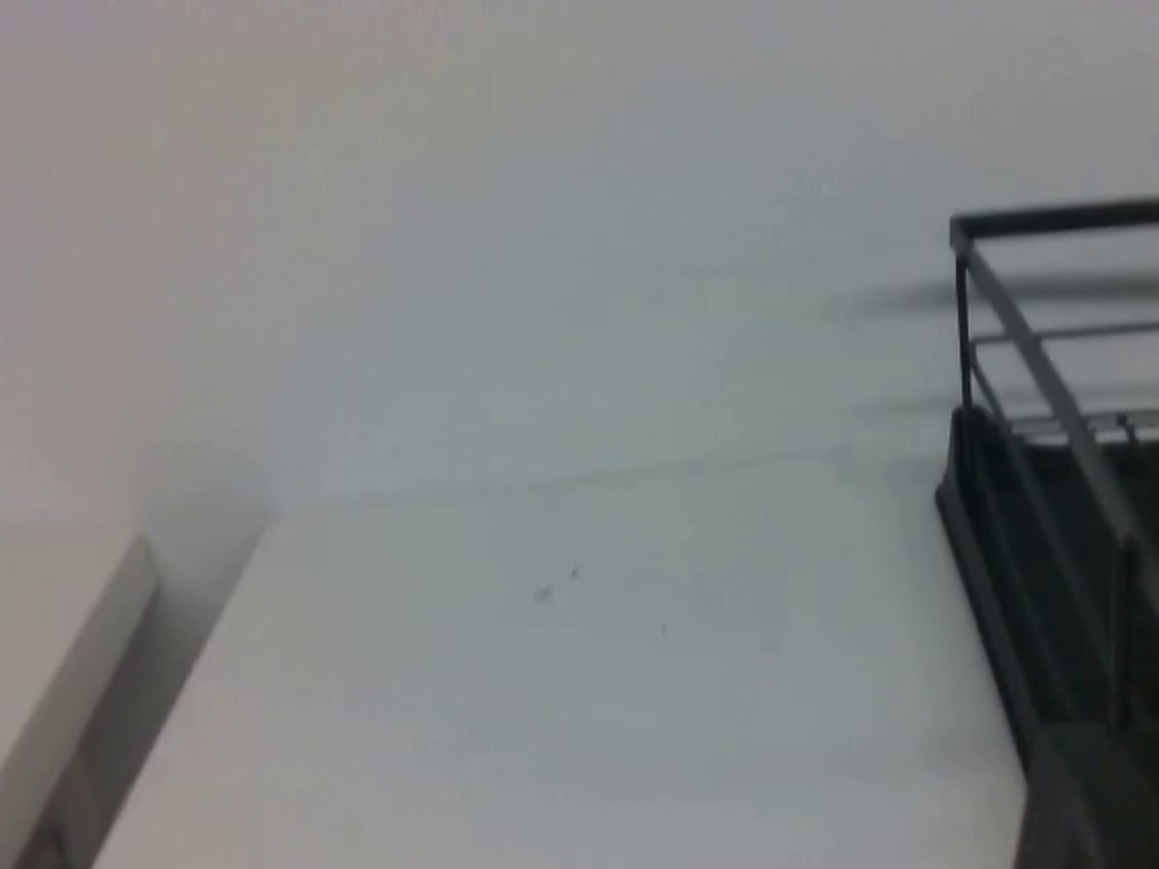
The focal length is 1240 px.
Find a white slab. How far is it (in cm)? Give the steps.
Pixel: (653, 728)
Edges: (173, 718), (1002, 718)
Span in pixels = 1002 - 173 = 829 px
Real span ≈ 31.7 cm
Distance from the camera = focal length × real span / span in pixels = 1240 × 31.7 / 829 = 47.4 cm
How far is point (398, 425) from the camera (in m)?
0.609
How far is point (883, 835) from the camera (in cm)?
40.3
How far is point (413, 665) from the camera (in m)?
0.509
